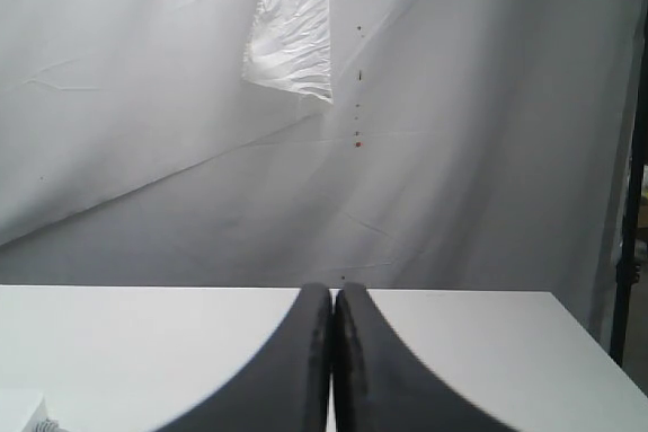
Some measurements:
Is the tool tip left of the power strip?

no

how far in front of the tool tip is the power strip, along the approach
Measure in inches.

9.0

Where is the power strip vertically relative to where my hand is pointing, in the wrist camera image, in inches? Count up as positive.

-8.6

